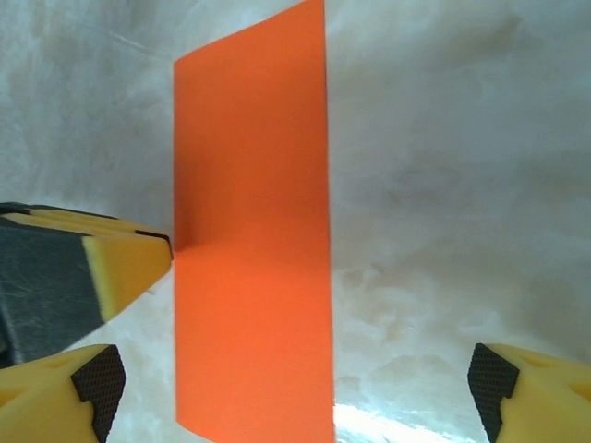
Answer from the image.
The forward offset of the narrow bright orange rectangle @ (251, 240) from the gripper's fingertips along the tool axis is 3 in.
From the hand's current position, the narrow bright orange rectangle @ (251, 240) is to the left.
